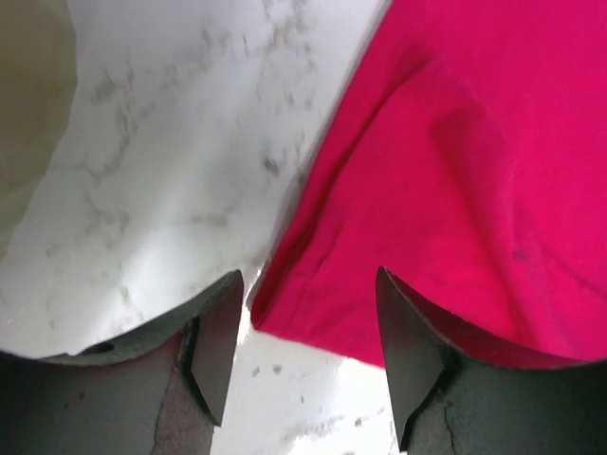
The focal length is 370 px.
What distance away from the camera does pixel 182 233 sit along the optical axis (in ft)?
0.553

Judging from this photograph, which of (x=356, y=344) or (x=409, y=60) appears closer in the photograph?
(x=409, y=60)

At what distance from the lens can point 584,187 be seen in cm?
23.2

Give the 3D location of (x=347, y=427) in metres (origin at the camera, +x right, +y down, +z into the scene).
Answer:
(0.024, 0.125, 0.231)

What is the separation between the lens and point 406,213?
197 mm

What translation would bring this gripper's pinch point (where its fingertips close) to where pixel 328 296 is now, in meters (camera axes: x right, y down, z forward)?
(0.012, 0.016, 0.042)

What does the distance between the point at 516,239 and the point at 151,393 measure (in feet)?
0.739

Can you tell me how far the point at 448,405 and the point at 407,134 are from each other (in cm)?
14.5

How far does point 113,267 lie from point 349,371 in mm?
141

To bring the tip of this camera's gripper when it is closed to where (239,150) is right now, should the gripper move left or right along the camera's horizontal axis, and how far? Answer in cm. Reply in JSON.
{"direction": "left", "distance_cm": 2.9}

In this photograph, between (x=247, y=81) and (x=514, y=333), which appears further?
(x=514, y=333)

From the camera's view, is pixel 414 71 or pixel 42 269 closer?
pixel 42 269

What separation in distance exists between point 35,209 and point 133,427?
125mm

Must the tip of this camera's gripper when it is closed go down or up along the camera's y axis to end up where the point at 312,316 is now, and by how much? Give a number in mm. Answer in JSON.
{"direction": "down", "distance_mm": 26}

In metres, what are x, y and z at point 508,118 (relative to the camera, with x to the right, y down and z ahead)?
(0.110, -0.061, 0.202)

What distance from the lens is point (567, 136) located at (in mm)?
218

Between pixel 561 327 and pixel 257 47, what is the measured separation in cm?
26.9

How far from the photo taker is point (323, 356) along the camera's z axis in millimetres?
210

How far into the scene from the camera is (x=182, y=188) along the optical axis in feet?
0.535

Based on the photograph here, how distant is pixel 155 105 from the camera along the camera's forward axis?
0.496 feet

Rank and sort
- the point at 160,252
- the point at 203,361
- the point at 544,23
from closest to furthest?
the point at 203,361
the point at 160,252
the point at 544,23

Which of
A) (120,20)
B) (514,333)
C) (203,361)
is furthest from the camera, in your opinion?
(514,333)

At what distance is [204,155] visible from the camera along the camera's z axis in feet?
0.532

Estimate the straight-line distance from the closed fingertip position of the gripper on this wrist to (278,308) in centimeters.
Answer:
4.4

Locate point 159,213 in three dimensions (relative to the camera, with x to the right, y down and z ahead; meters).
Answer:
(-0.066, -0.007, 0.163)

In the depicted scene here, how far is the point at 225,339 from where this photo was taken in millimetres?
118

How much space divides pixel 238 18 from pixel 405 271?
14.8 cm
